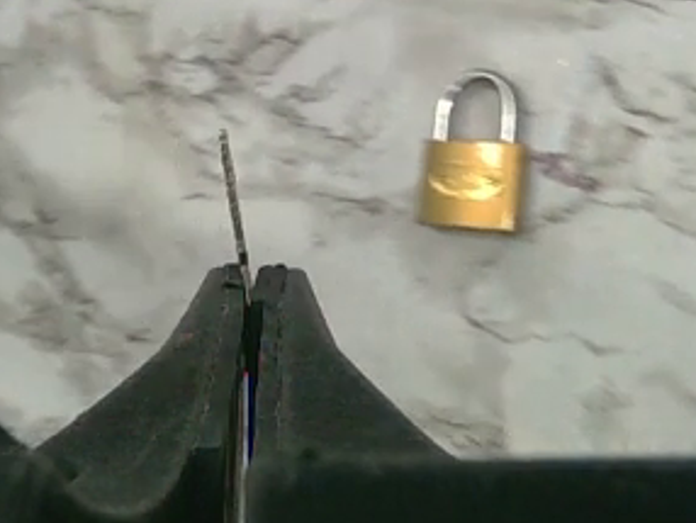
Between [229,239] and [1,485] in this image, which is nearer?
[1,485]

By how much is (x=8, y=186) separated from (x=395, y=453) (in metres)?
0.445

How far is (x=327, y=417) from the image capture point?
90 millimetres

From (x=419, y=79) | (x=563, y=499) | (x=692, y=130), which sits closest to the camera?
(x=563, y=499)

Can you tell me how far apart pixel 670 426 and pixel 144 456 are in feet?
0.839

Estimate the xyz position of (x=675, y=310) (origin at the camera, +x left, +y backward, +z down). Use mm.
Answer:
(-103, -308, 15)

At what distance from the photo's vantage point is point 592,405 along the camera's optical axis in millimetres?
319

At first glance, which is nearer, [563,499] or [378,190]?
[563,499]

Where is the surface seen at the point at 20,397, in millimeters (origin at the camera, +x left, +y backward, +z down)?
(159, -464, 66)

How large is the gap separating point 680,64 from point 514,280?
91mm

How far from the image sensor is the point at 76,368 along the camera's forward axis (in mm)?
446

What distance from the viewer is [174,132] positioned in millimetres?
425

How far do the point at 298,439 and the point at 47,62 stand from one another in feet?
1.430

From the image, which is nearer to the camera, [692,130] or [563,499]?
[563,499]

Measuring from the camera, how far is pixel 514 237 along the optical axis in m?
0.337

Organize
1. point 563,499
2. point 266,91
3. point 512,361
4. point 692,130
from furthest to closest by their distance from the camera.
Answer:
point 266,91, point 512,361, point 692,130, point 563,499

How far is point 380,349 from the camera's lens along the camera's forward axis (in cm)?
36.2

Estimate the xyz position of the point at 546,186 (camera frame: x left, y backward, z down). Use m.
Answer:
(-0.068, -0.333, -0.027)

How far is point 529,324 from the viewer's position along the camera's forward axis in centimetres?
33.2

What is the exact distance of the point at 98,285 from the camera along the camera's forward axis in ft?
1.452

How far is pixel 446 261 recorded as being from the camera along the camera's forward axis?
0.350 meters

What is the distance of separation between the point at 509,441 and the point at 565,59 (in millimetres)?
133
